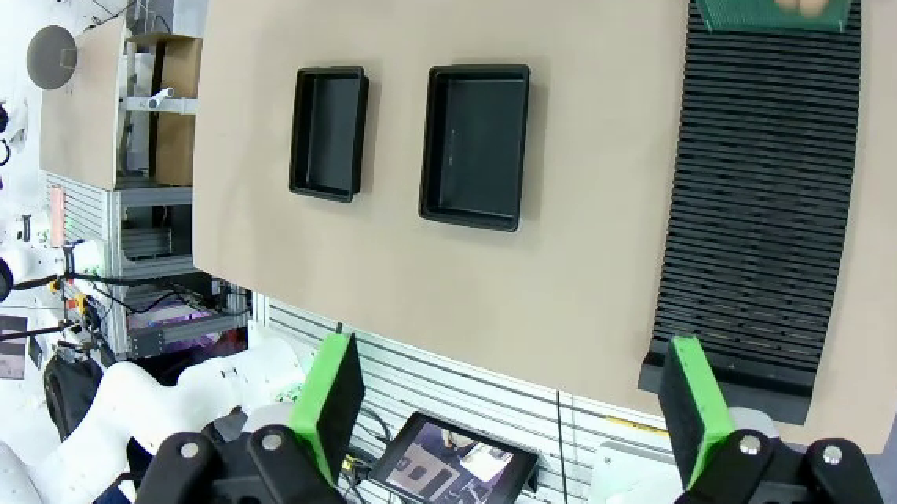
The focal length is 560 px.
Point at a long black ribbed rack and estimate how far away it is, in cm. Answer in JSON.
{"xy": [770, 107], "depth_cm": 49.3}
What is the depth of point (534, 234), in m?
0.65
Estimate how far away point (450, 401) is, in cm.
89.2
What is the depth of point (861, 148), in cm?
46.4
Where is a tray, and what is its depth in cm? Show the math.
Position in the image: (476, 104)
Endpoints: (468, 225), (480, 65)
Size in the image = √((480 − 468)² + (225 − 65)²) = 160 px
Actual size ≈ 19.0 cm
Distance from the camera = focal length × actual size ÷ size in the image = 560 × 19.0 ÷ 160 = 66.5 cm
